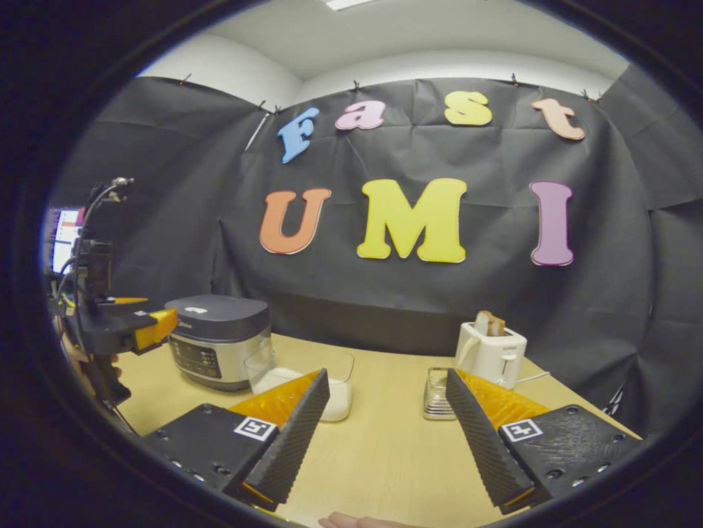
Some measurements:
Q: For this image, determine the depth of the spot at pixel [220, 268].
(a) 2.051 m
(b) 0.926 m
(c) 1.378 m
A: (b) 0.926 m
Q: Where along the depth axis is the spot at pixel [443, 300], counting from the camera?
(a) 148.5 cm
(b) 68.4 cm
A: (b) 68.4 cm
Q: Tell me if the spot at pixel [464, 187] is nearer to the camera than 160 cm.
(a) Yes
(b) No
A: (a) Yes
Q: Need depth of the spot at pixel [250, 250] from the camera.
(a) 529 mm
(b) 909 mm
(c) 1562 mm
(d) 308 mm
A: (b) 909 mm
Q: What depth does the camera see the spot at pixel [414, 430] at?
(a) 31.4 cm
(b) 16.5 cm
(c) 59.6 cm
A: (a) 31.4 cm
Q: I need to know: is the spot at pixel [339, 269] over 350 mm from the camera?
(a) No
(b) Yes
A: (b) Yes
